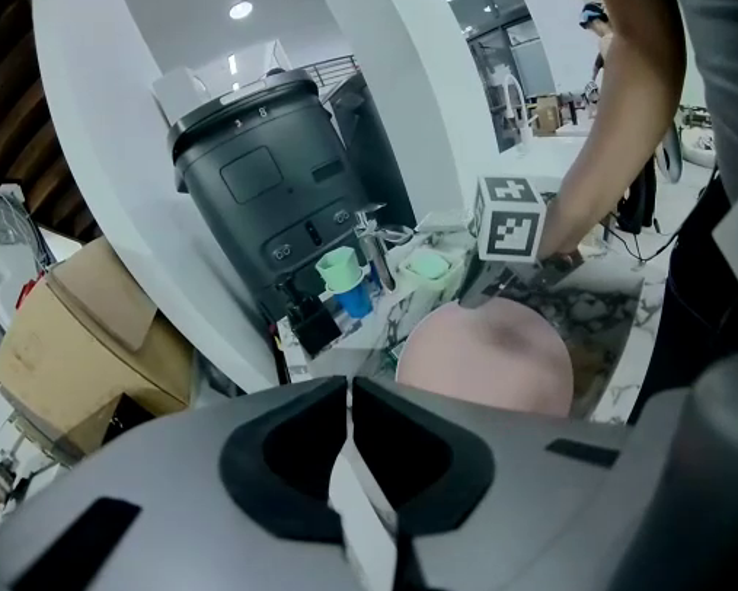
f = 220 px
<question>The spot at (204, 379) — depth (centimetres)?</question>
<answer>82.7</answer>
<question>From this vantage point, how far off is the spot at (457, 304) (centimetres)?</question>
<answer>34.1</answer>
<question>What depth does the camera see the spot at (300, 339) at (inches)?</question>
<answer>13.8</answer>
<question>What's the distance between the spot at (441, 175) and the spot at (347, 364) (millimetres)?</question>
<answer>529</answer>
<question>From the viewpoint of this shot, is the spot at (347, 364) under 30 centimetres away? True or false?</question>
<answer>False.</answer>
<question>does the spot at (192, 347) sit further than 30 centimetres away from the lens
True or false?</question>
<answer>True.</answer>
